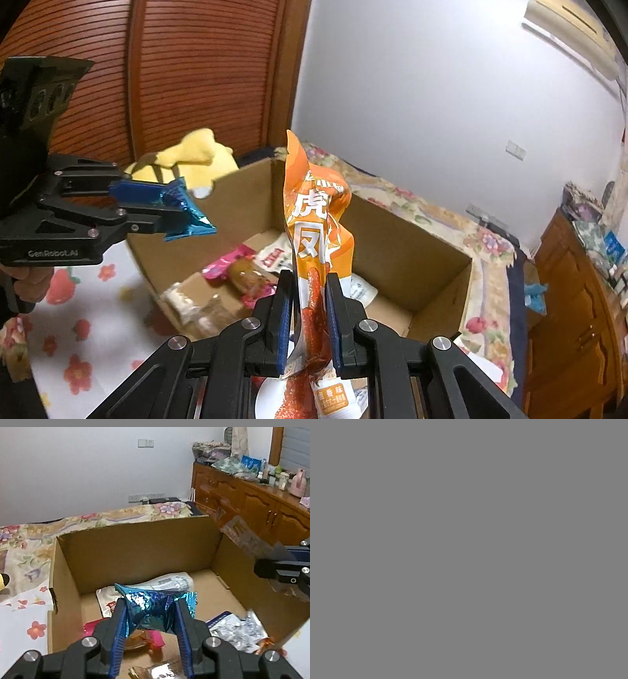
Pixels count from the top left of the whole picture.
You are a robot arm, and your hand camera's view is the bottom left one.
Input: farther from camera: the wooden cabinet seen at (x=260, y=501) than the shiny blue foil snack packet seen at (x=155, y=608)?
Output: Yes
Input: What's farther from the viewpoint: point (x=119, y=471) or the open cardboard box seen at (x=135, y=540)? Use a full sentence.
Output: Checking point (x=119, y=471) against the open cardboard box seen at (x=135, y=540), the farther from the camera turns out to be point (x=119, y=471).
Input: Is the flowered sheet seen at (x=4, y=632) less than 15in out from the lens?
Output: Yes
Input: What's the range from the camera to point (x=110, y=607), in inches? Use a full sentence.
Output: The depth of point (x=110, y=607) is 11.5in.
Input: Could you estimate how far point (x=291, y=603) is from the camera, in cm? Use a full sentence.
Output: Measured from the camera, point (x=291, y=603) is 22.3cm away.
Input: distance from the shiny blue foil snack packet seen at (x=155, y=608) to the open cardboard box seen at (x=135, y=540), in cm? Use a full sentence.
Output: A straight line from the shiny blue foil snack packet seen at (x=155, y=608) to the open cardboard box seen at (x=135, y=540) would be 18.4cm long.
